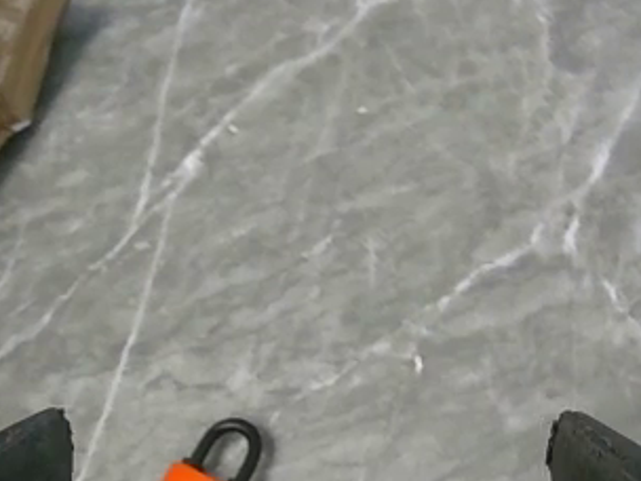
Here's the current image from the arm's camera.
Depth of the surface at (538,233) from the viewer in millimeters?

388

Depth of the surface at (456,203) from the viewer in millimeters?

410

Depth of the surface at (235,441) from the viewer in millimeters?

384

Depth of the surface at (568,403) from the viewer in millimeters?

344

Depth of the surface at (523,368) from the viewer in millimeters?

358

